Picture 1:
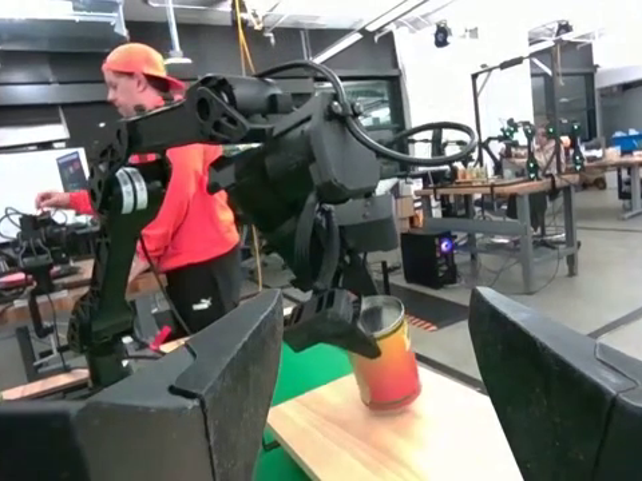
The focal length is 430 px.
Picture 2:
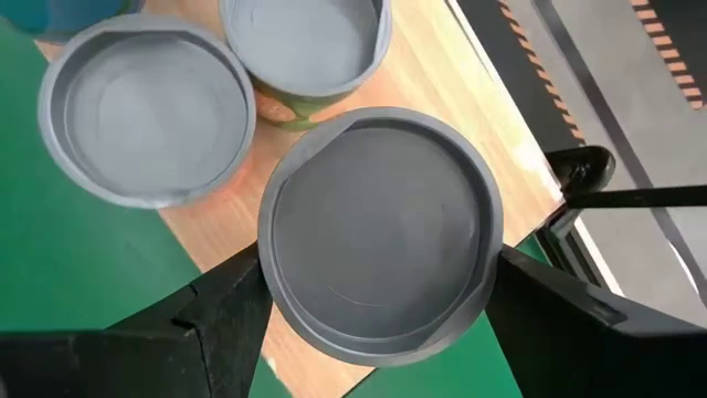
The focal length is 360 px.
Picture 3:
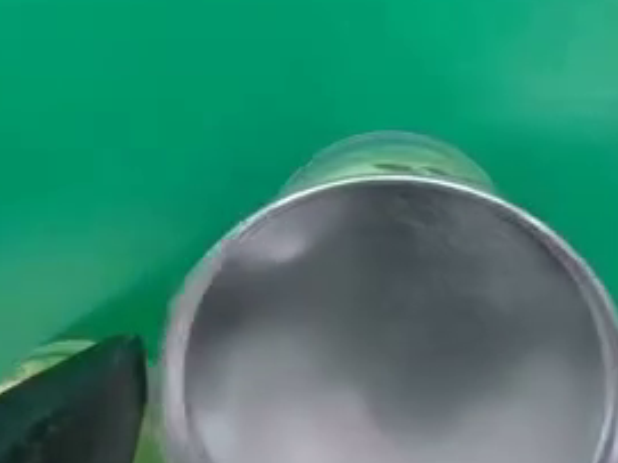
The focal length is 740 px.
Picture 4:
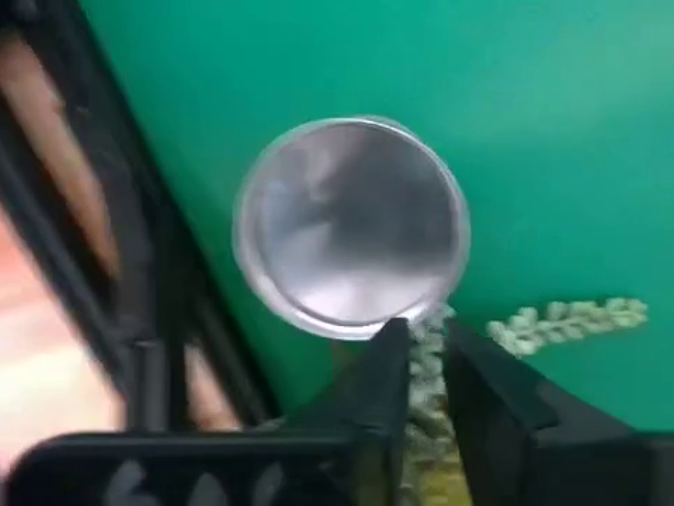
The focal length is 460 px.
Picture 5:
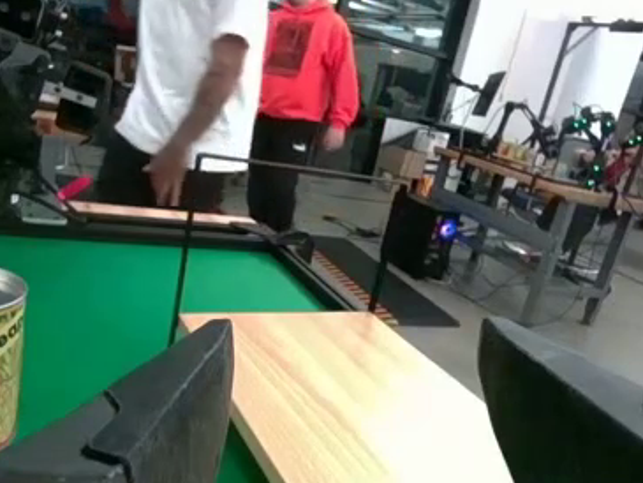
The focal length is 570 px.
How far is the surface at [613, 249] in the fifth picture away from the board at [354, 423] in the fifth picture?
around 11.3ft

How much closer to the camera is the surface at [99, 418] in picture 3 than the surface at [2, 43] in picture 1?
11.7ft

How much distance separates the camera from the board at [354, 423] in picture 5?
around 1.2ft

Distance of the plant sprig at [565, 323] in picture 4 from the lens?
around 0.8ft

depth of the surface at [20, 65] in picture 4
around 0.8ft

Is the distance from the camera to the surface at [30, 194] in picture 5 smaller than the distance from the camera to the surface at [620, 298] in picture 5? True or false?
true

